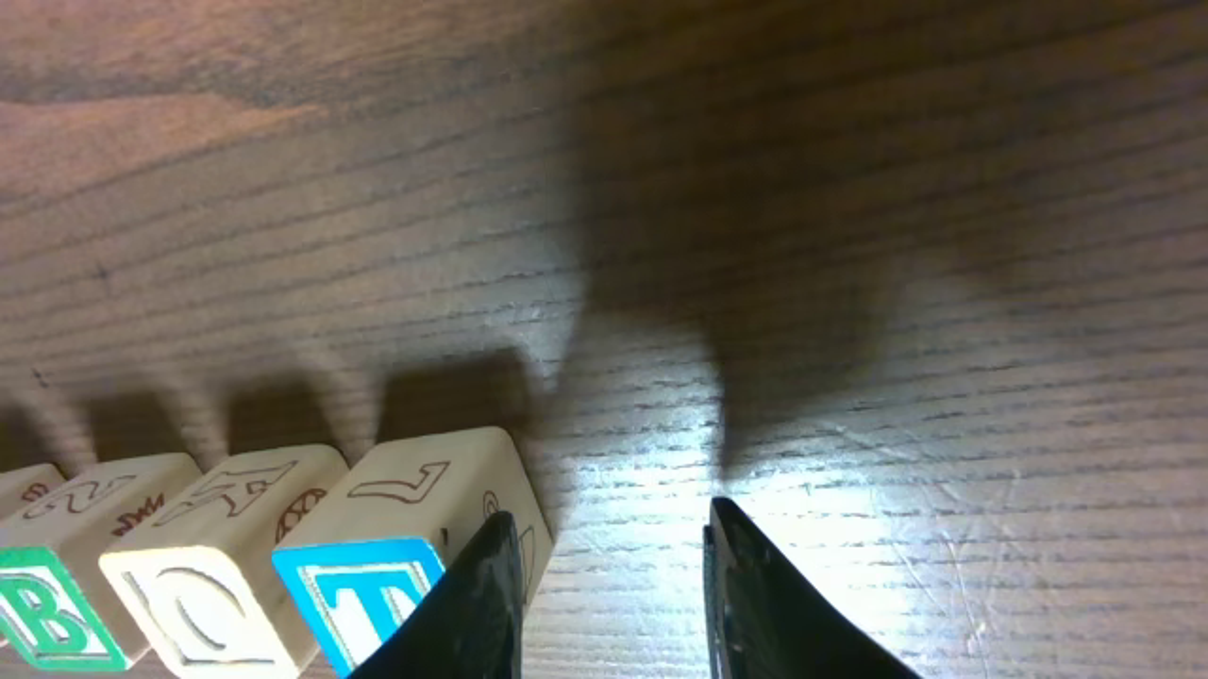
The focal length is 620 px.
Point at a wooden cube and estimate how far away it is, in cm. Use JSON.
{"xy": [363, 557], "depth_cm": 9.0}
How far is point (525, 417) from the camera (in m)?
0.109
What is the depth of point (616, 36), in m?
0.082
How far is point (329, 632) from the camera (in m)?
0.098
